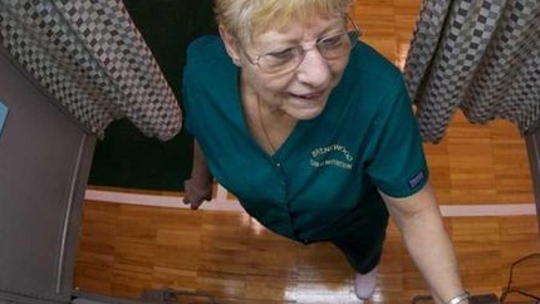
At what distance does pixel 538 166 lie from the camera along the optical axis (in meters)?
1.47

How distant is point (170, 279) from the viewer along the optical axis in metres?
1.47

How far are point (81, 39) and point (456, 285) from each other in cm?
86

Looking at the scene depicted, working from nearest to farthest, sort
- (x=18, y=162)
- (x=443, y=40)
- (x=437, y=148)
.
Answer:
(x=443, y=40)
(x=18, y=162)
(x=437, y=148)

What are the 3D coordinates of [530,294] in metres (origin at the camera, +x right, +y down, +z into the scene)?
(0.66, 0.36, 1.38)

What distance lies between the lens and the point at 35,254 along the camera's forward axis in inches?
52.0

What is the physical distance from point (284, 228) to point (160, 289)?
1.45 feet

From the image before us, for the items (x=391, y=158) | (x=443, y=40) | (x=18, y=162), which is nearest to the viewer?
(x=391, y=158)

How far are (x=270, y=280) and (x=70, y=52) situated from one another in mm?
730

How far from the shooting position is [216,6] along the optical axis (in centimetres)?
73

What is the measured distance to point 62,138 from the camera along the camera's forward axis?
4.67ft

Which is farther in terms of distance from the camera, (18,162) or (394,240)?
(394,240)

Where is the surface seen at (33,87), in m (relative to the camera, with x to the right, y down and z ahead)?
(-0.50, -0.14, 1.27)

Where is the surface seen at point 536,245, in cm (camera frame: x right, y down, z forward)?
(71, 25, 144)

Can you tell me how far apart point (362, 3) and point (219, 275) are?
853 mm

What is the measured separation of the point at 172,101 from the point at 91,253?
0.44 m

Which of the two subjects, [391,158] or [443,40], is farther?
[443,40]

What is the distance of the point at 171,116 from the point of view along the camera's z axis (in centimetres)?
152

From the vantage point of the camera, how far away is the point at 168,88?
4.84 ft

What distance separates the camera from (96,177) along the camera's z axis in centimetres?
161

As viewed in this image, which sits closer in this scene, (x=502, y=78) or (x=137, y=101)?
(x=502, y=78)

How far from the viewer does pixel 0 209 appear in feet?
3.86

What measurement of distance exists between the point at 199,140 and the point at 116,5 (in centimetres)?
34
